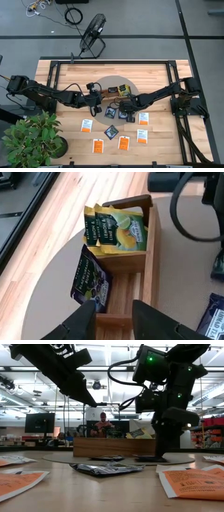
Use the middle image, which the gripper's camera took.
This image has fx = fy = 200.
Question: Please give the horizontal and the vertical move that line up the jaws with the wooden tray seen at (x=151, y=237). Answer in centimetres. Roughly is fine. Spell it out.
Answer: six centimetres right and two centimetres up

Question: Operator question: is the tray stand yellow-green packets seen at (x=117, y=227) on the right of the gripper? Yes or no?
Answer: yes

Question: Determine the vertical component, in the gripper camera image, of the tray stand yellow-green packets seen at (x=117, y=227)'s offset from the gripper's pointing line. Answer in centimetres. Roughly is fine. Spell it out.
Answer: three centimetres up

Question: How far in the gripper's pointing direction does the tray stand yellow-green packets seen at (x=117, y=227) lie beyond the fingertips? Answer in centimetres. Roughly is fine. Spell it out.
Answer: sixteen centimetres

